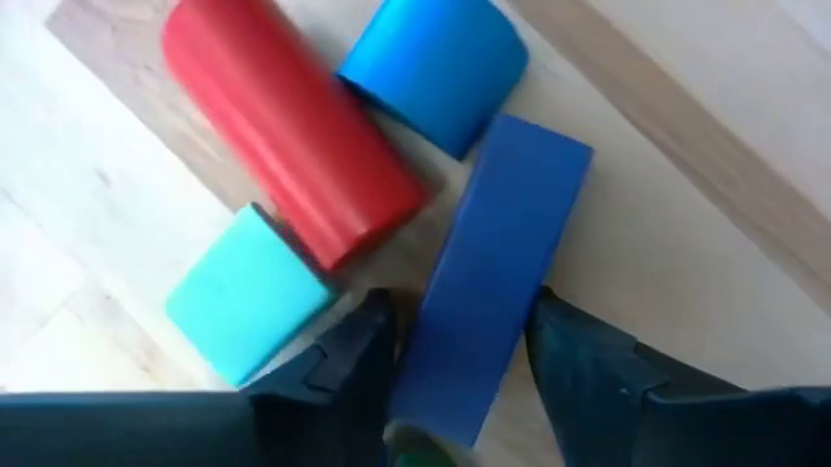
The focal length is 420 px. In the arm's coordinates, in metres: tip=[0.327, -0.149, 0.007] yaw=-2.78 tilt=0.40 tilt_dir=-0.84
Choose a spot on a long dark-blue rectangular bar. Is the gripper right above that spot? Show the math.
Long dark-blue rectangular bar: pixel (494, 271)
Spot straight below the gripper: (458, 310)
Error right in the picture ≈ 0.010 m
Error up in the picture ≈ 0.011 m
Picture right, in the arm's axes = (cos(yaw), sin(yaw)) = (cos(-2.78), sin(-2.78)) = (-0.935, -0.354)
Picture up, in the arm's axes = (-sin(yaw), cos(yaw)) = (0.354, -0.935)
Move = error right × picture right + error up × picture up = 0.010 × (-0.935, -0.354) + 0.011 × (0.354, -0.935) = (-0.005, -0.014) m
Target = tip + move = (0.327, -0.149) + (-0.005, -0.014) = (0.322, -0.163) m
Distance to move = √((-0.005)² + (-0.014)²) = 0.015 m
Lined up (within 0.02 m)? 0.015 < 0.02, so yes
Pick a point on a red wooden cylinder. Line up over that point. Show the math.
Red wooden cylinder: pixel (292, 130)
Spot straight below the gripper: (458, 310)
Error right in the picture ≈ -0.032 m
Error up in the picture ≈ 0.041 m
Picture right, in the arm's axes = (cos(yaw), sin(yaw)) = (cos(-2.78), sin(-2.78)) = (-0.935, -0.354)
Picture up, in the arm's axes = (-sin(yaw), cos(yaw)) = (0.354, -0.935)
Move = error right × picture right + error up × picture up = -0.032 × (-0.935, -0.354) + 0.041 × (0.354, -0.935) = (0.044, -0.027) m
Target = tip + move = (0.327, -0.149) + (0.044, -0.027) = (0.371, -0.176) m
Distance to move = √(0.044² + (-0.027)²) = 0.052 m
Lined up before moving (within 0.02 m)? 0.052 ≥ 0.02, so no
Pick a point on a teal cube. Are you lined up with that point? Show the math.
Teal cube: pixel (247, 292)
Spot straight below the gripper: (458, 310)
Error right in the picture ≈ -0.047 m
Error up in the picture ≈ 0.007 m
Picture right, in the arm's axes = (cos(yaw), sin(yaw)) = (cos(-2.78), sin(-2.78)) = (-0.935, -0.354)
Picture up, in the arm's axes = (-sin(yaw), cos(yaw)) = (0.354, -0.935)
Move = error right × picture right + error up × picture up = -0.047 × (-0.935, -0.354) + 0.007 × (0.354, -0.935) = (0.046, 0.010) m
Target = tip + move = (0.327, -0.149) + (0.046, 0.010) = (0.373, -0.139) m
Distance to move = √(0.046² + 0.010²) = 0.047 m
Lined up (within 0.02 m)? 0.047 ≥ 0.02, so no
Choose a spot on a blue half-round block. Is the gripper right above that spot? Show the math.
Blue half-round block: pixel (435, 65)
Spot straight below the gripper: (458, 310)
Error right in the picture ≈ -0.003 m
Error up in the picture ≈ 0.055 m
Picture right, in the arm's axes = (cos(yaw), sin(yaw)) = (cos(-2.78), sin(-2.78)) = (-0.935, -0.354)
Picture up, in the arm's axes = (-sin(yaw), cos(yaw)) = (0.354, -0.935)
Move = error right × picture right + error up × picture up = -0.003 × (-0.935, -0.354) + 0.055 × (0.354, -0.935) = (0.022, -0.050) m
Target = tip + move = (0.327, -0.149) + (0.022, -0.050) = (0.349, -0.199) m
Distance to move = √(0.022² + (-0.050)²) = 0.055 m
Lined up (within 0.02 m)? 0.055 ≥ 0.02, so no
